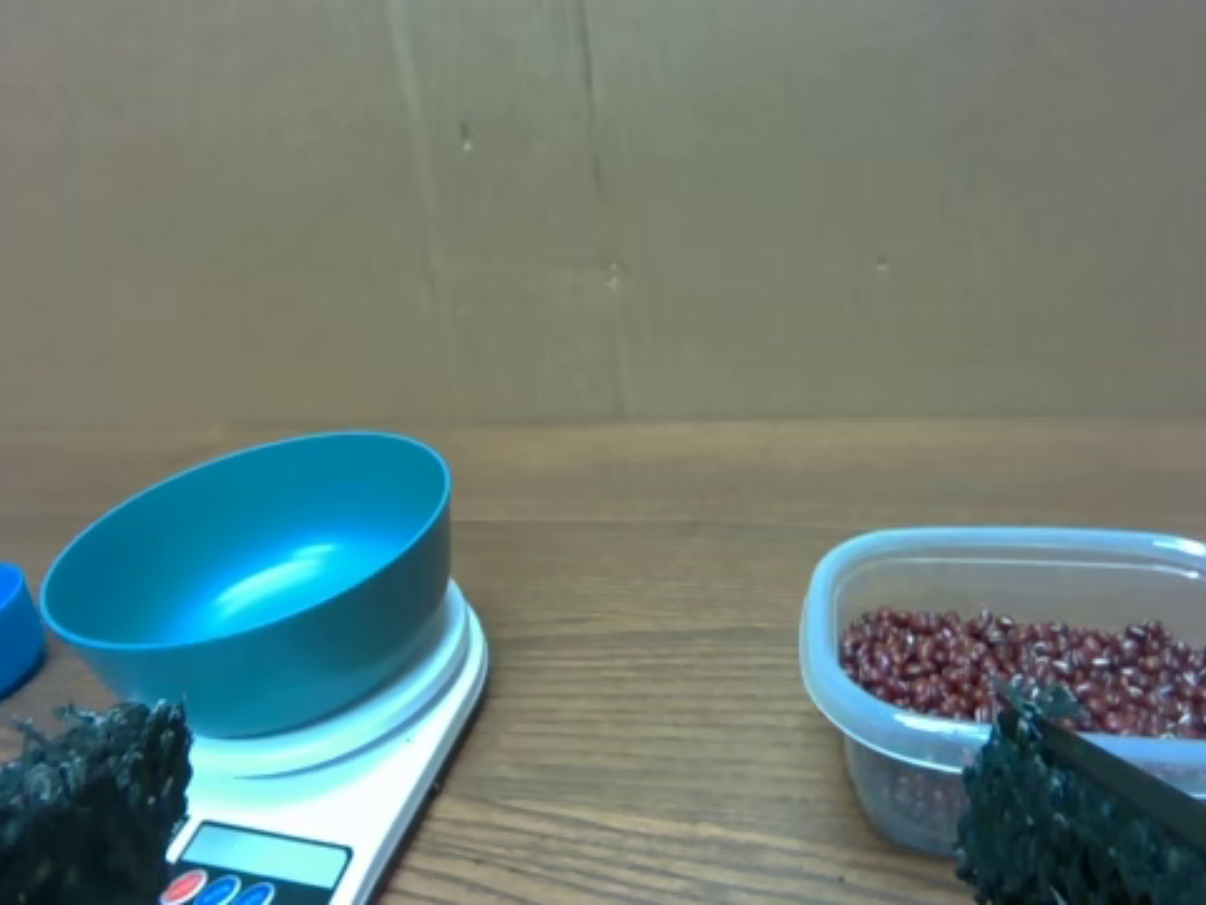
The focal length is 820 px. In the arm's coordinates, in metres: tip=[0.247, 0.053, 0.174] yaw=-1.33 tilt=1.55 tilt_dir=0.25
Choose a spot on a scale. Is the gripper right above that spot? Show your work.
Scale: pixel (307, 795)
Where the gripper would land: below the picture
Gap right in the picture ≈ -0.129 m
Gap up in the picture ≈ 0.149 m
Picture right, in the arm's axes = (cos(yaw), sin(yaw)) = (cos(-1.33), sin(-1.33)) = (0.238, -0.971)
Picture up, in the arm's axes = (-sin(yaw), cos(yaw)) = (0.971, 0.238)
Move = gap right × picture right + gap up × picture up = -0.129 × (0.238, -0.971) + 0.149 × (0.971, 0.238) = (0.114, 0.161) m
Goal = tip + move = (0.247, 0.053) + (0.114, 0.161) = (0.361, 0.214) m
Length of the move = √(0.114² + 0.161²) = 0.197 m
Lined up (within 0.02 m)? 0.197 ≥ 0.02, so no
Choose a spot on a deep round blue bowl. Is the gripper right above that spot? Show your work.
Deep round blue bowl: pixel (247, 592)
Where the gripper would land: below the picture
Gap right in the picture ≈ -0.190 m
Gap up in the picture ≈ 0.261 m
Picture right, in the arm's axes = (cos(yaw), sin(yaw)) = (cos(-1.33), sin(-1.33)) = (0.238, -0.971)
Picture up, in the arm's axes = (-sin(yaw), cos(yaw)) = (0.971, 0.238)
Move = gap right × picture right + gap up × picture up = -0.190 × (0.238, -0.971) + 0.261 × (0.971, 0.238) = (0.208, 0.247) m
Goal = tip + move = (0.247, 0.053) + (0.208, 0.247) = (0.455, 0.300) m
Length of the move = √(0.208² + 0.247²) = 0.323 m
Lined up (within 0.02 m)? 0.323 ≥ 0.02, so no
